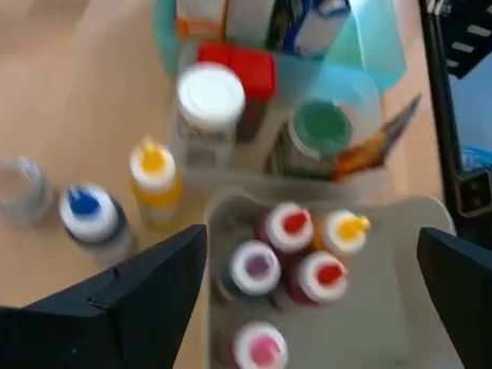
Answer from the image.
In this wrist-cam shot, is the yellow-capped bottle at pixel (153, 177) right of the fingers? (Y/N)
N.
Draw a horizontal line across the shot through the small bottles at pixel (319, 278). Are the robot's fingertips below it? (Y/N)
N.
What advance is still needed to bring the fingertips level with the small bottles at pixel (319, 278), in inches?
3.3 in in the pointing direction.
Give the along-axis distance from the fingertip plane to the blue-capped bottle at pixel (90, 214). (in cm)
8.0 cm along the approach axis.
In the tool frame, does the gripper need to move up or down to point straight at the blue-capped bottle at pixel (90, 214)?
Move the gripper down.
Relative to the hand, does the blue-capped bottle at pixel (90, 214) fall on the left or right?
My answer: left.
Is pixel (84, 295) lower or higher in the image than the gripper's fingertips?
Pixel (84, 295) is lower in the image.
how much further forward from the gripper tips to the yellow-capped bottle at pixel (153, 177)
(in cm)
Approximately 10.5 cm.
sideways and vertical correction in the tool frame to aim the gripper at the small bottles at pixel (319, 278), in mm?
The gripper should go 14 mm to the right and 75 mm down.
